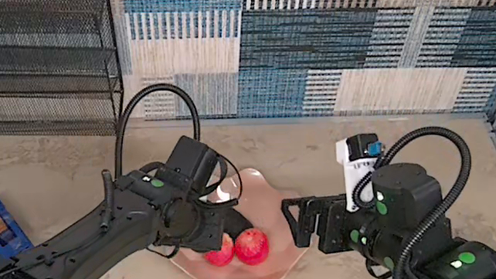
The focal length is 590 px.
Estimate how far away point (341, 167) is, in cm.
72.6
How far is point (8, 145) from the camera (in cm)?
119.9
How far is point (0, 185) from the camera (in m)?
1.149
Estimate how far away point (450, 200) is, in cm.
59.7
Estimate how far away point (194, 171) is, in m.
0.748
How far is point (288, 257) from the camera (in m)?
0.982
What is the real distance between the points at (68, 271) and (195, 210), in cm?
28.4
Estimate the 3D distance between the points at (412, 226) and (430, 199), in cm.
3.3
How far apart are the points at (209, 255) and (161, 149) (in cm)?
29.6
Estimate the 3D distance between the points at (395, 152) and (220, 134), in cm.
56.6
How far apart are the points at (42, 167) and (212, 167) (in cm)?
51.7
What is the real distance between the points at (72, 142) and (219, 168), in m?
0.523
